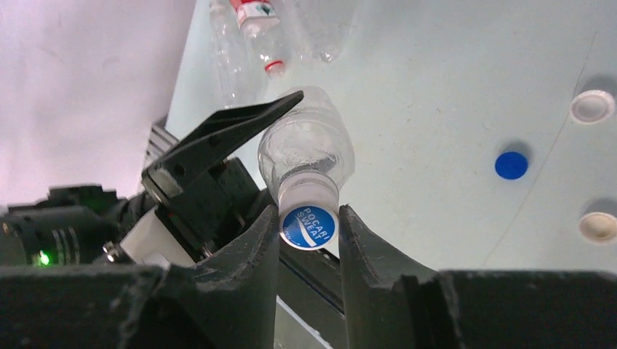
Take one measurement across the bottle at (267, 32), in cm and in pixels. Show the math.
Real size ≈ 6.3 cm
Edge pixels: (246, 40), (282, 28)
Size in pixels = √((282 - 246)² + (40 - 28)²) = 38 px
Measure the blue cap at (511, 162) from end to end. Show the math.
Real size ≈ 3.0 cm
Edge pixels: (511, 151), (511, 179)
Size in pixels = 179 - 151 = 28 px
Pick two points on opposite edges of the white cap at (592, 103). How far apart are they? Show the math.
Real size ≈ 3.0 cm
Edge pixels: (592, 90), (592, 123)
Size in pixels = 123 - 90 = 33 px
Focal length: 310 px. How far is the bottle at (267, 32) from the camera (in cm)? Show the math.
Depth = focal length · real size / size in pixels = 310 · 6.3 / 38 = 51.4 cm
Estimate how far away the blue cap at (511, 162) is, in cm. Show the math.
Depth = focal length · real size / size in pixels = 310 · 3.0 / 28 = 33.2 cm
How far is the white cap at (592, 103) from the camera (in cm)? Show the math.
Depth = focal length · real size / size in pixels = 310 · 3.0 / 33 = 28.2 cm
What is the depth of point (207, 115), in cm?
62.4
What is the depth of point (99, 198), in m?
0.277
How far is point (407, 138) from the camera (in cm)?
39.7
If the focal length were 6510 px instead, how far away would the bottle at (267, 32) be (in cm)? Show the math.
Depth = focal length · real size / size in pixels = 6510 · 6.3 / 38 = 1079.3 cm
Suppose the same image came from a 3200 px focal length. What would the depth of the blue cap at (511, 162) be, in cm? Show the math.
Depth = focal length · real size / size in pixels = 3200 · 3.0 / 28 = 342.9 cm
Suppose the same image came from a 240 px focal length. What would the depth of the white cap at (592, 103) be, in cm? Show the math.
Depth = focal length · real size / size in pixels = 240 · 3.0 / 33 = 21.8 cm
